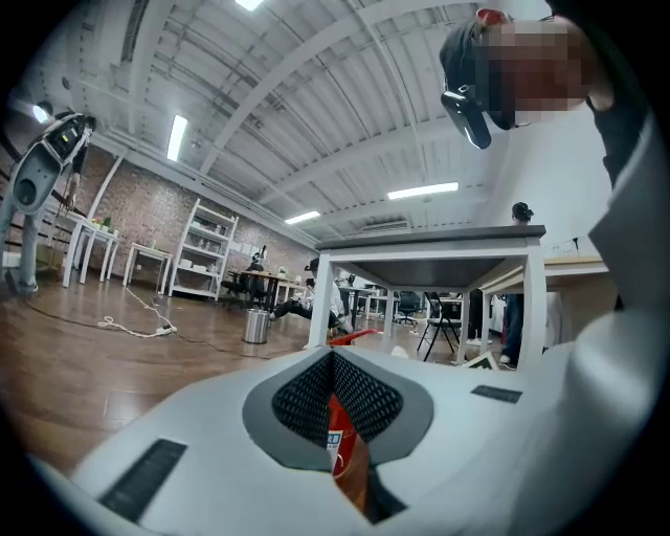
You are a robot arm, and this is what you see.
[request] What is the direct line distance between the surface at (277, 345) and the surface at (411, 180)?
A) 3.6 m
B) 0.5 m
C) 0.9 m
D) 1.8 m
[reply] A
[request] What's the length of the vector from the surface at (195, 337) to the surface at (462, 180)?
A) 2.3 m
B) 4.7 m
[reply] B
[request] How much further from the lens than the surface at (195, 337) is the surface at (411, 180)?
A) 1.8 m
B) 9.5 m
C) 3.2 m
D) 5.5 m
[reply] A
